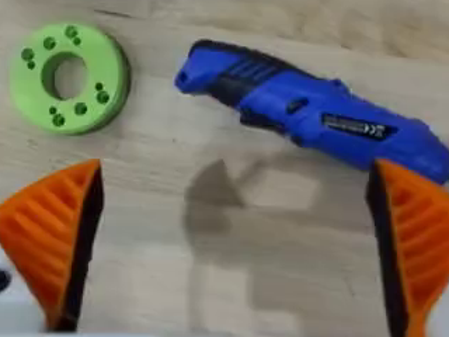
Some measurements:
To pick up the green disc, how wide is it across in inches? Close to 3.6 in.
Need depth of the green disc from the camera. Measure in inches. Close to 15.3 in.
